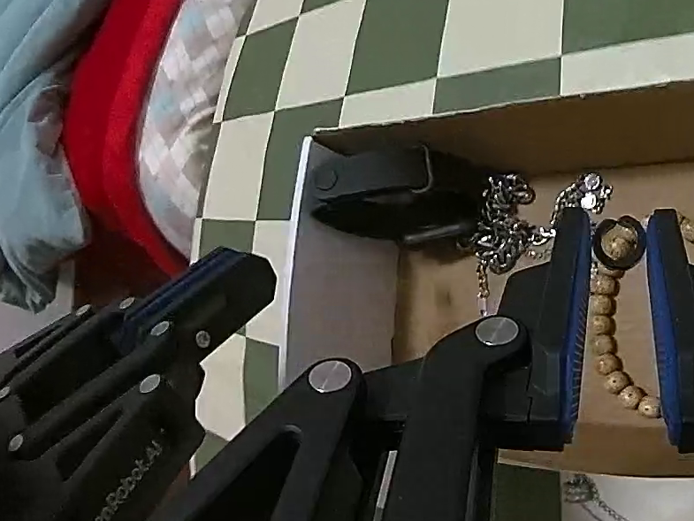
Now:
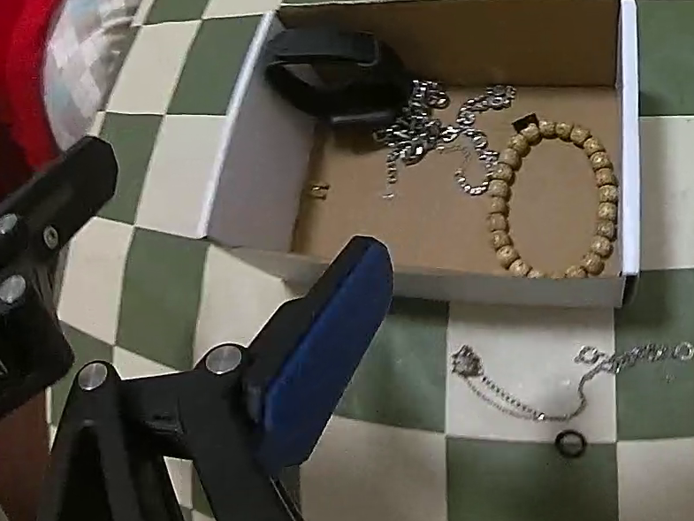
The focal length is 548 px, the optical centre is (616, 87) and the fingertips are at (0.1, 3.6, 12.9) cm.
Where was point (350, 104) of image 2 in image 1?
[422, 219]
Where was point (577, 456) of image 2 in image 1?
out of view
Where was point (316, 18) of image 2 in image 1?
[360, 141]
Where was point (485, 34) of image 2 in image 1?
[559, 130]
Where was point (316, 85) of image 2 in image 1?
[383, 202]
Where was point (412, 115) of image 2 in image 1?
[493, 219]
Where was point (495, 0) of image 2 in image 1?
[560, 102]
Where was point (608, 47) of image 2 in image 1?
out of view
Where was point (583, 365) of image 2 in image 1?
out of view
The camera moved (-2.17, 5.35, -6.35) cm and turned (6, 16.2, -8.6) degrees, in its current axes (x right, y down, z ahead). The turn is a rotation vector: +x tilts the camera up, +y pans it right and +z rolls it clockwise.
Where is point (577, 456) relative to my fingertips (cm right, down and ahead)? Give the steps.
In image 1: out of view, so can't triangulate
Depth ≈ 19.2 cm
Right of the camera ≈ -1.6 cm
Down from the camera ≈ 15.6 cm
Offset = (right, down, depth) − fingertips = (-1.6, 15.6, 19.2) − (0.1, 3.6, 12.9) = (-1.7, 12.0, 6.3) cm
Between the fingers? no
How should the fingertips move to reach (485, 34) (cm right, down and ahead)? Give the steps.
In image 1: (559, 130)
Lens distortion: small
Corrected for the turn = (559, 130) rotated by (-6, -16.2, 8.6) degrees = (380, 172)
Disparity in y = 172 − 34 = 138 px
Pixels from centre = 172 − 87 = 85 px
Depth = (focal length × move down − pixels from centre × move ahead) ÷ disparity = (548 × 5.35 − 85 × (-6.35)) ÷ 138 = (2931.8 − (-539.75)) ÷ 138 = 3471.55 ÷ 138 = 25.2 cm
Right of the camera = (x − centre x) × depth ÷ focal length = (485 − 616) × 25.2 ÷ 548 = -6.0 cm
Down from the camera = (y − centre y) × depth ÷ focal length = (34 − 87) × 25.2 ÷ 548 = -2.4 cm
Offset = (right, down, depth) − fingertips = (-6.0, -2.4, 25.2) − (0.1, 3.6, 12.9) = (-6.1, -6.0, 12.3) cm
Between the fingers? no
